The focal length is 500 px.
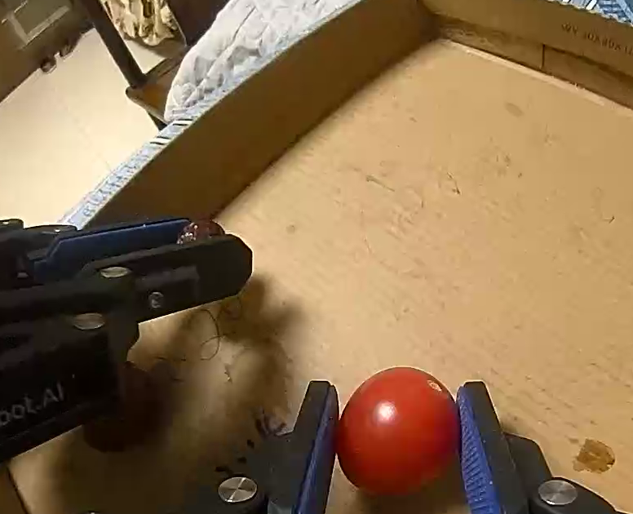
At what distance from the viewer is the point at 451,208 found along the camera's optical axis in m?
0.169

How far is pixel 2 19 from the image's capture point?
7.389ft

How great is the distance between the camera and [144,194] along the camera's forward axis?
0.182m

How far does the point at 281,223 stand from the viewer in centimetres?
18.8

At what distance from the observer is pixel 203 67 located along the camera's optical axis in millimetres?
644

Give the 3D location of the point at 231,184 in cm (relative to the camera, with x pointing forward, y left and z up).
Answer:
(20.2, 3.5, 2.9)

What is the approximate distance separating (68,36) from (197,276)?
3.127 metres

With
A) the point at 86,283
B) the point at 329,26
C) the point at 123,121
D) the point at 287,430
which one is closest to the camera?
the point at 86,283

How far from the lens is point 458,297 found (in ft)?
0.491

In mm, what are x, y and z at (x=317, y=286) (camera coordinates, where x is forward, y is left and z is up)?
(167, 0, -10)

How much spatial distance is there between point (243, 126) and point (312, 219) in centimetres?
5.0

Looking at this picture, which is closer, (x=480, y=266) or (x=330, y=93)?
(x=480, y=266)

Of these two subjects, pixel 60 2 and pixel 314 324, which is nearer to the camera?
pixel 314 324

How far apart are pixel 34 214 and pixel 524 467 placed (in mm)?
1897

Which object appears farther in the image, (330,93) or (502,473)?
(330,93)

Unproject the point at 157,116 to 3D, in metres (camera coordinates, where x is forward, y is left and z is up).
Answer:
(0.813, 0.279, 0.239)

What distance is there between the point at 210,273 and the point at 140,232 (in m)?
0.031

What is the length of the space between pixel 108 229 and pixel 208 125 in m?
0.061

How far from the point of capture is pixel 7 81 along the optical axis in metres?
2.457

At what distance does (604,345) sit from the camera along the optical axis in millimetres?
127

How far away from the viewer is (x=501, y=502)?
7.0cm

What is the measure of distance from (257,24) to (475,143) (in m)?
0.535

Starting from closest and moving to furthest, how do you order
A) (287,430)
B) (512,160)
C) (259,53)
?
(287,430)
(512,160)
(259,53)
